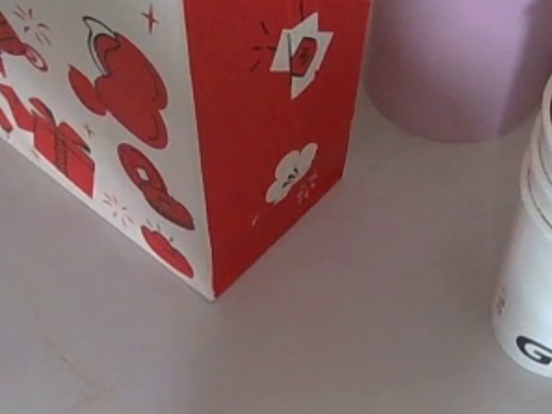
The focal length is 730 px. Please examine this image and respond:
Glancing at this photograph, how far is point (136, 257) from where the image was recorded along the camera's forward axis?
1.303 ft

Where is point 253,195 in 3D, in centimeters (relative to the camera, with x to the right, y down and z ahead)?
(-1.1, -0.5, 34.2)

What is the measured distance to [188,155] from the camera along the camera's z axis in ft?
0.963

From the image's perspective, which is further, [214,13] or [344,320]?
[344,320]

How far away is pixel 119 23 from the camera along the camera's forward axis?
0.851ft

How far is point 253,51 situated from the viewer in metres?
0.279

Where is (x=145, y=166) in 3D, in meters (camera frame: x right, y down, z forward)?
(-0.059, -0.018, 0.328)

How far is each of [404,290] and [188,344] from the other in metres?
0.114

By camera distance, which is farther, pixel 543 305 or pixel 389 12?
pixel 389 12

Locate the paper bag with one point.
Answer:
(157, 38)

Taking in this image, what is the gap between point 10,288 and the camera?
386 millimetres

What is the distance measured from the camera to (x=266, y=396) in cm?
34.9

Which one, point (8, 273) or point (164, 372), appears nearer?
point (164, 372)

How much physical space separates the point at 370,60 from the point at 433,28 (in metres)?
0.063

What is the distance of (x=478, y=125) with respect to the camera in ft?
1.420

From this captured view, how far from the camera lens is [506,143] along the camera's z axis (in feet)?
1.448

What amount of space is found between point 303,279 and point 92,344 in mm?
116

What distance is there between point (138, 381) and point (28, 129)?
0.515 feet
